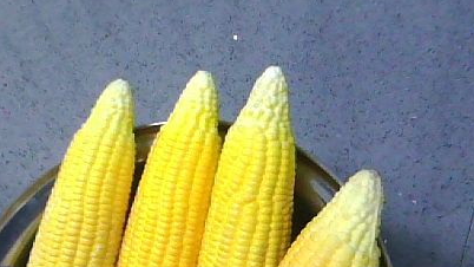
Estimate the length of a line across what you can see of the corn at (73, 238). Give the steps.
Actual size ≈ 4.6 cm
Endpoints: (38, 230), (117, 249)
Apparent size = √((117 − 38)² + (249 − 230)²) = 81 px
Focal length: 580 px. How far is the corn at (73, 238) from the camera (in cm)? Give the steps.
Depth = focal length × actual size / apparent size = 580 × 4.6 / 81 = 32.9 cm
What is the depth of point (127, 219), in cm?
34.0
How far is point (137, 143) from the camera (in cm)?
34.7
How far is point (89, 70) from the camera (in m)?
0.617
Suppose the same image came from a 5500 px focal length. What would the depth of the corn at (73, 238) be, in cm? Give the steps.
Depth = focal length × actual size / apparent size = 5500 × 4.6 / 81 = 312.3 cm
